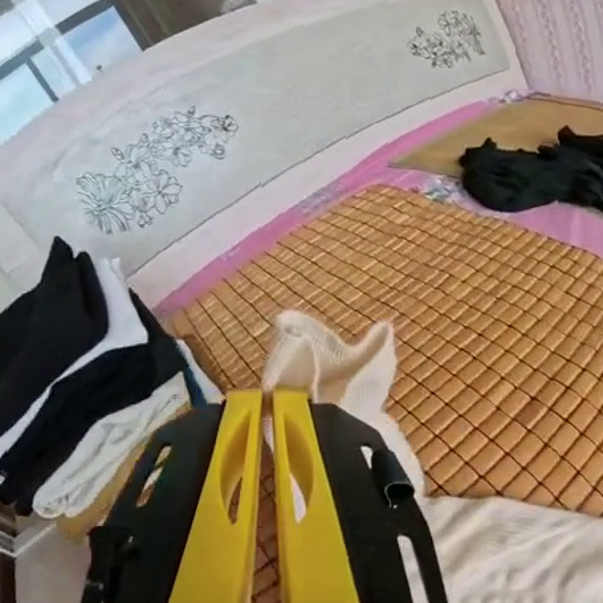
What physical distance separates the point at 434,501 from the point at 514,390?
17.0 cm

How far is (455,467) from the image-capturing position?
13.94 inches

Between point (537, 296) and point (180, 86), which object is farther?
point (180, 86)

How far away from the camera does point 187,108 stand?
72.8 centimetres

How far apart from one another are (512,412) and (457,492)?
11.6 cm

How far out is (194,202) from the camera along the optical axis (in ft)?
2.565

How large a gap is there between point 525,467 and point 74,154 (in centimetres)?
88.3

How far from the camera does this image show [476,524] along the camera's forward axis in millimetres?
298

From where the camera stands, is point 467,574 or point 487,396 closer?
point 467,574

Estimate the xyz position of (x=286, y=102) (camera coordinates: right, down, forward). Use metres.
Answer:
(-0.023, -0.466, 0.826)

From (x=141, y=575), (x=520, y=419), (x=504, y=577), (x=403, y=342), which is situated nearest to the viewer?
(x=141, y=575)

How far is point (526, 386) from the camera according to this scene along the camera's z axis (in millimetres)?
399

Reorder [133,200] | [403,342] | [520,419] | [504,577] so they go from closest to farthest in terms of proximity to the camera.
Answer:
[504,577] < [520,419] < [403,342] < [133,200]

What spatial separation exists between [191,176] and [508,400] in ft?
2.329

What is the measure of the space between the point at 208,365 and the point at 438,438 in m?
0.414

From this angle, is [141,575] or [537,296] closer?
[141,575]

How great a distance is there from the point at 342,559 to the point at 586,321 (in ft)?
1.778

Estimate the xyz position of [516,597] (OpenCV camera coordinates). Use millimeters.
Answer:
(202, 241, 228)

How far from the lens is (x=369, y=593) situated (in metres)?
0.053

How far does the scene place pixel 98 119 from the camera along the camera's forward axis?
650mm

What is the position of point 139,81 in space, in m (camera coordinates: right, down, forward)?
(-0.310, -0.471, 0.671)

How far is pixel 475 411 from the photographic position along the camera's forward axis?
0.399 meters

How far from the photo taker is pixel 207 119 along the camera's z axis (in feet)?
2.471
